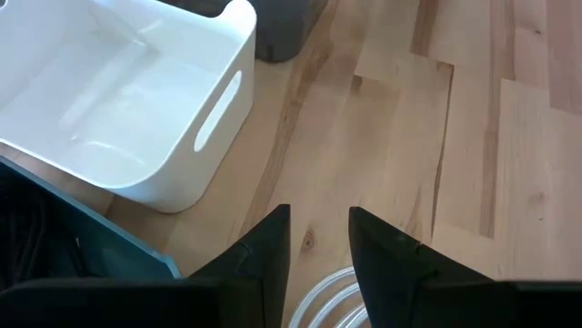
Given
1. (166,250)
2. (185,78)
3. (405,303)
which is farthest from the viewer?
(185,78)

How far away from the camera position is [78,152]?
0.224 m

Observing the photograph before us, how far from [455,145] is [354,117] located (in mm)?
86

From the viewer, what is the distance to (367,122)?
0.809 ft

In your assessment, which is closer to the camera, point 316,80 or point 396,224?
point 396,224

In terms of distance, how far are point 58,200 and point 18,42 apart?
0.140m

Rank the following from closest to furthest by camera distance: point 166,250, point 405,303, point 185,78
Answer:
point 405,303 → point 166,250 → point 185,78

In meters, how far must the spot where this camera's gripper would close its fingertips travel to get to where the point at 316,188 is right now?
0.113

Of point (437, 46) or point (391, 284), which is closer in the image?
point (391, 284)

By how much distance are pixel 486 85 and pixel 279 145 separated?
0.199 m

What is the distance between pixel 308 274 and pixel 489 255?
13.0 centimetres

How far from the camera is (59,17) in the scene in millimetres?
247

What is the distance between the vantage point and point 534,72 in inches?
10.83

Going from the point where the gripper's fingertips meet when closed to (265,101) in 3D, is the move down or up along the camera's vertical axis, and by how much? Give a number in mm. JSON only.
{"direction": "up", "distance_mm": 75}

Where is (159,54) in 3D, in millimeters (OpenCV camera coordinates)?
(-120, -101, 263)

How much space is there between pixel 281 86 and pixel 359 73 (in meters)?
0.073

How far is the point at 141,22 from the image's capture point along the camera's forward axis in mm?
238

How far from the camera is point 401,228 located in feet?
0.697

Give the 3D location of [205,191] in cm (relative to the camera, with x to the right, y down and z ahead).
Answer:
(-6.5, 1.8, 21.8)

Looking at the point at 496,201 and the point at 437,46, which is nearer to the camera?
the point at 496,201

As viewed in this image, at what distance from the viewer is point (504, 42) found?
0.288 meters

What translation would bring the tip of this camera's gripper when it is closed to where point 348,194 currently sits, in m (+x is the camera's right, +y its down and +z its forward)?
(0.031, 0.002, 0.112)

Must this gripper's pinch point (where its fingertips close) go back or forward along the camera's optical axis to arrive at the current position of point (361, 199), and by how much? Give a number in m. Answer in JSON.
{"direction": "forward", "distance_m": 0.111}

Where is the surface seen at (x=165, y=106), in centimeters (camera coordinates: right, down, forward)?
(-10.6, -5.0, 24.3)

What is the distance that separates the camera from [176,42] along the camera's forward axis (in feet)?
0.794

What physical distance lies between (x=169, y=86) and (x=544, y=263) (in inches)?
12.52

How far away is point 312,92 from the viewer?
10.11 inches
